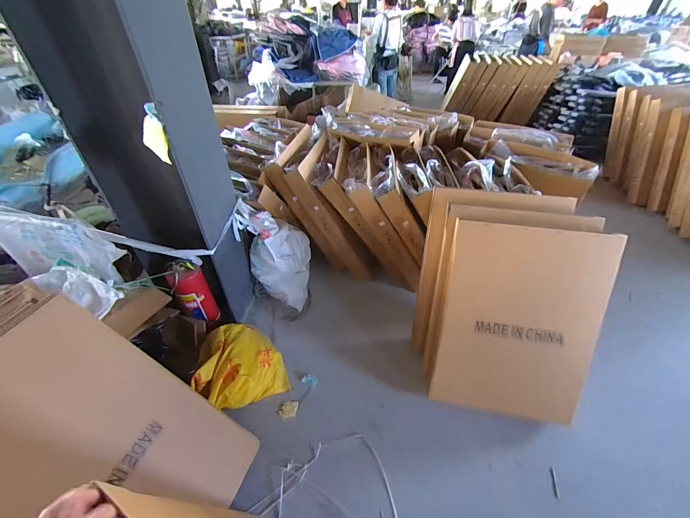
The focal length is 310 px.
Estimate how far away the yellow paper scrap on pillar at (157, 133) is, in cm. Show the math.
Edges: (148, 102), (167, 164)
True span: about 21.8 cm
Span in pixels = sqrt((167 - 148)^2 + (164 - 102)^2) = 65 px
Distance = focal length * true span / span in pixels = 310 * 21.8 / 65 = 104.0 cm
